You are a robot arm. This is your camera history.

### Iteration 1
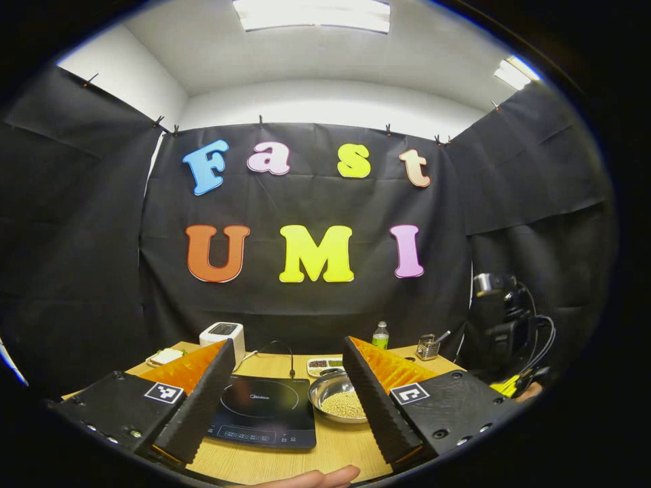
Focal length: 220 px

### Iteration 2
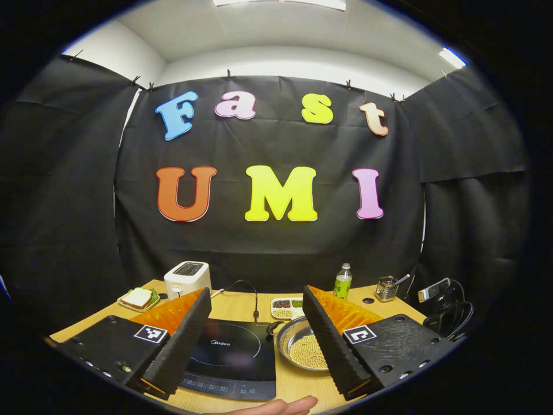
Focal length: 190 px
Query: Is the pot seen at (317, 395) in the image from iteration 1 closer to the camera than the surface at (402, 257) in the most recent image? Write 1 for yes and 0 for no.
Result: 1
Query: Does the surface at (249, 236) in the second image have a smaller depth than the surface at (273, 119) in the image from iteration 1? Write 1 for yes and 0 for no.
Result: 1
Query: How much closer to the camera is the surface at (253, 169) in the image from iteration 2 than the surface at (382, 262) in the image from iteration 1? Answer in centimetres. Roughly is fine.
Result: 17 centimeters
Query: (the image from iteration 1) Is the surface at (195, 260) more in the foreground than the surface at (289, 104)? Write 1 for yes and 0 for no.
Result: 1
